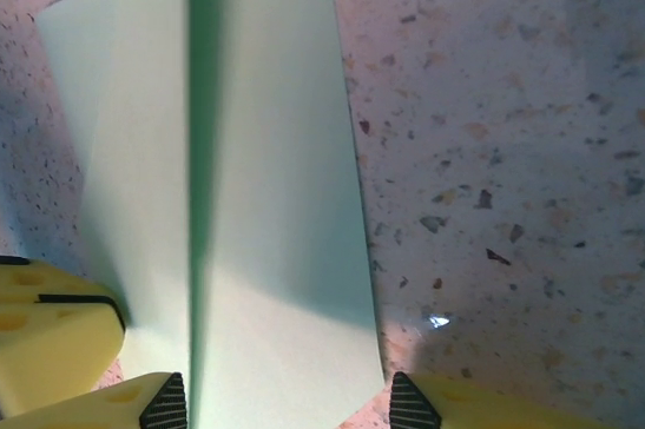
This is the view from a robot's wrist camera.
In this image, how far are the gripper's fingertips from the paper at (285, 360)? Tell me briefly. -> The paper at (285, 360) is 24 millimetres away.
